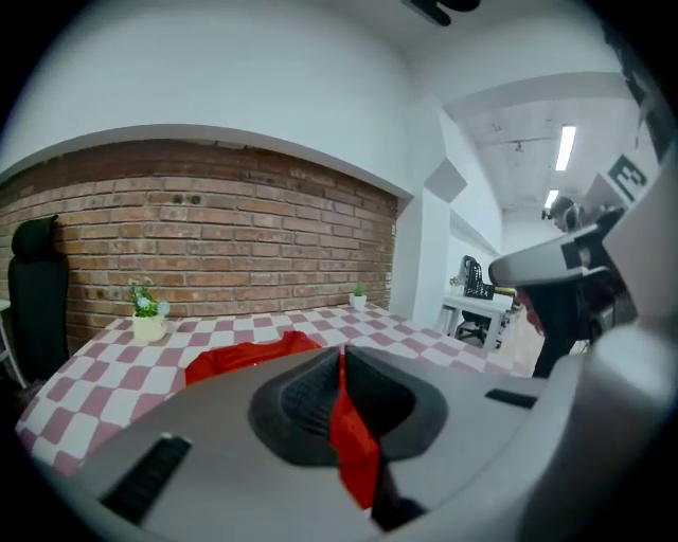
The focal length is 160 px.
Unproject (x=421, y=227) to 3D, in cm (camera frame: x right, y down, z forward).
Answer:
(47.7, -25.4, 85.9)

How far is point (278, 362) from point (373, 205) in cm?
94.4

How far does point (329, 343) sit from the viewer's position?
1.537 feet

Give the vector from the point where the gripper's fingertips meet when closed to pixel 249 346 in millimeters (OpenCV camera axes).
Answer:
(-239, 144, 245)

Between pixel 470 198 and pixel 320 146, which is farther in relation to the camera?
pixel 470 198

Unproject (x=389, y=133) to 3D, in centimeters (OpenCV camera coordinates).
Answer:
(28.0, -77.1, 71.6)

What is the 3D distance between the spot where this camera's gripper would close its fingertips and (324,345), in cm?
38.8

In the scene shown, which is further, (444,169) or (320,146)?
(444,169)

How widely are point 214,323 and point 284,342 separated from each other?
0.303m

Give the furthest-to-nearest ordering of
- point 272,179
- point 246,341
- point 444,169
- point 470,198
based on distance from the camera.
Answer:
point 470,198
point 444,169
point 272,179
point 246,341

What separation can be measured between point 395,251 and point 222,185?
99.2cm

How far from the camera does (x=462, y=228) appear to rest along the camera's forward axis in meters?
1.555

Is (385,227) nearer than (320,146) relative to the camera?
No

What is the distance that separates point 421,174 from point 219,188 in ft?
3.411

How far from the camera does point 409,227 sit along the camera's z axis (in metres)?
0.927

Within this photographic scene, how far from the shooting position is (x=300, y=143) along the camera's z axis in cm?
48.8

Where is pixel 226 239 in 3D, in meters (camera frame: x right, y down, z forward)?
(-0.428, -0.115, 0.524)

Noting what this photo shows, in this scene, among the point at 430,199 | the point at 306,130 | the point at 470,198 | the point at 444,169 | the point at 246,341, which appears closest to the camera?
the point at 246,341

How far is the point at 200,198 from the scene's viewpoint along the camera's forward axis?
44.7 centimetres

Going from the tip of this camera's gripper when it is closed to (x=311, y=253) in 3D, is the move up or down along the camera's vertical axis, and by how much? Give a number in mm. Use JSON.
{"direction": "up", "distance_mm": 131}

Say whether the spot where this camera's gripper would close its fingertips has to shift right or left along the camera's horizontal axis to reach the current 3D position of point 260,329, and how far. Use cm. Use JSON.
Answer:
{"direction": "left", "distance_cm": 28.1}

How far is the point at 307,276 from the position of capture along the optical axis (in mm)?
727

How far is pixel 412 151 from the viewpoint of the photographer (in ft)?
2.751

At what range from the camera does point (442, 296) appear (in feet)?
3.595

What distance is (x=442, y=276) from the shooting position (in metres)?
1.046

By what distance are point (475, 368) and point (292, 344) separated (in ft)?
1.685

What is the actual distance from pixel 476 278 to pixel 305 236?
1.464 m
